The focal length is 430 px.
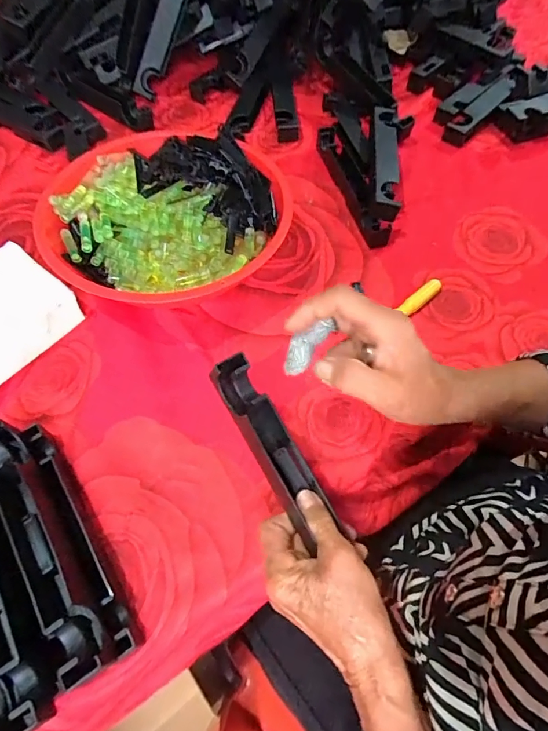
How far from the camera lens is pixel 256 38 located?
61.0 centimetres

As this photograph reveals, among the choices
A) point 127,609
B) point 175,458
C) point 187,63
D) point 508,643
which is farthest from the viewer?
point 187,63

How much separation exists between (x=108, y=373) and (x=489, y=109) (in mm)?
621

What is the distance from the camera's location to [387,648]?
251 millimetres

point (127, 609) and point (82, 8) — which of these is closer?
point (127, 609)

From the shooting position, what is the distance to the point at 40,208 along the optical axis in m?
0.442

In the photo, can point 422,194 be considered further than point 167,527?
Yes

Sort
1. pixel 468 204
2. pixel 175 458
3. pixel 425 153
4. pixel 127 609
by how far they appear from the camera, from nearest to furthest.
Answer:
pixel 127 609
pixel 175 458
pixel 468 204
pixel 425 153

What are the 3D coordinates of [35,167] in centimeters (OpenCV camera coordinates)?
(-32.8, -27.3, 58.9)

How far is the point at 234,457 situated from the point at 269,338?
0.420 feet

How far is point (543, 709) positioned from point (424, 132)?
664mm

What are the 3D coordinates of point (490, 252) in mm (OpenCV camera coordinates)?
(257, -134, 508)

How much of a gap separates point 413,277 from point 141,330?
31.2cm

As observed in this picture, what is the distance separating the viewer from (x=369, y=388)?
10.70 inches

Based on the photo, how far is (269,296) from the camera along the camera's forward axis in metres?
0.463

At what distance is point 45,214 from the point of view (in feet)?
1.448

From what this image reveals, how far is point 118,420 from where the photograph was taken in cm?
38.1

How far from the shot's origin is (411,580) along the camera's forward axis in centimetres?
35.0

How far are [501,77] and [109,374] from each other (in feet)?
2.302

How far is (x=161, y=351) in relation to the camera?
0.419m

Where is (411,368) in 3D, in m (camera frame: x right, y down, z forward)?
(0.088, 0.002, 0.274)

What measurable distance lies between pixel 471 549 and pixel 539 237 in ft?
1.285
